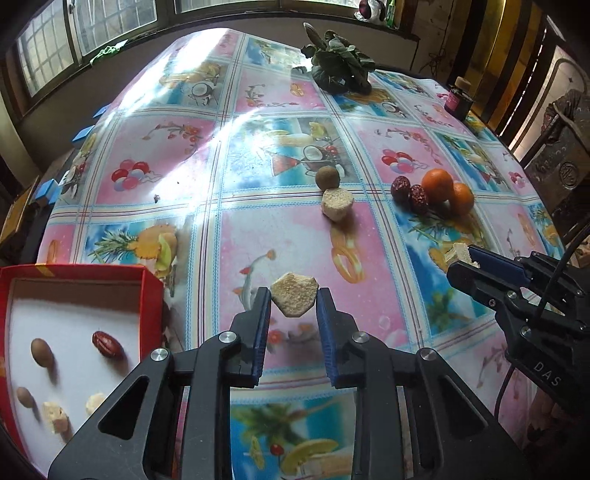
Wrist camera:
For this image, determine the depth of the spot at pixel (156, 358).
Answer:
About 6.2 cm.
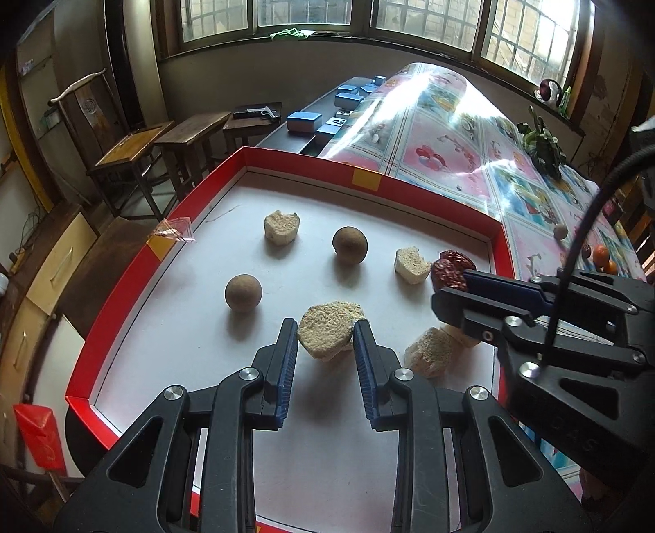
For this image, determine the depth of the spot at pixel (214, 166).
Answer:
About 139.4 cm.
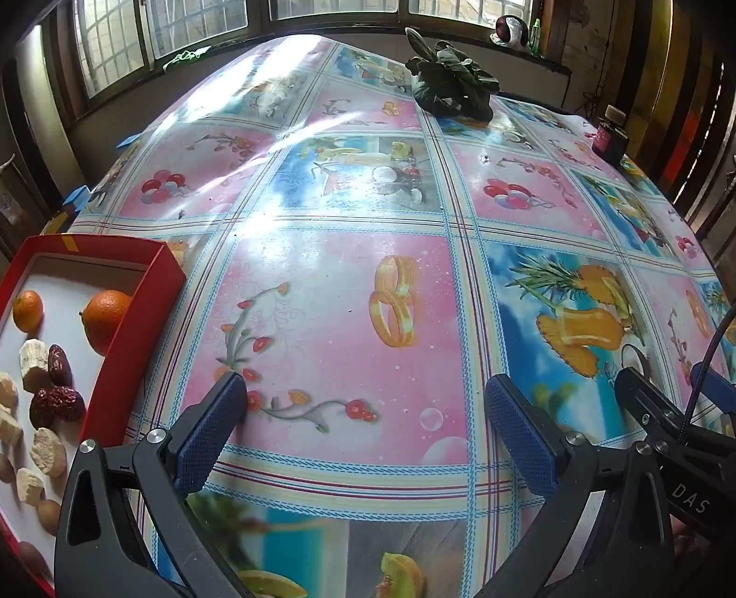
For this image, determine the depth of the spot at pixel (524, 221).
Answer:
About 17.8 cm.
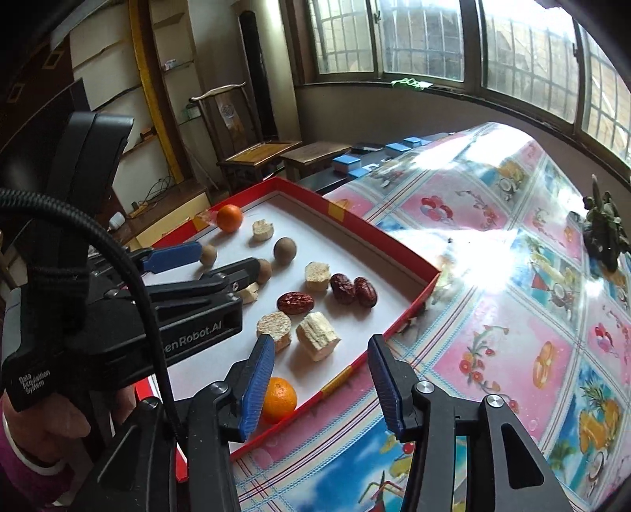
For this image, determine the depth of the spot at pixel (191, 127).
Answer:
About 138.1 cm.
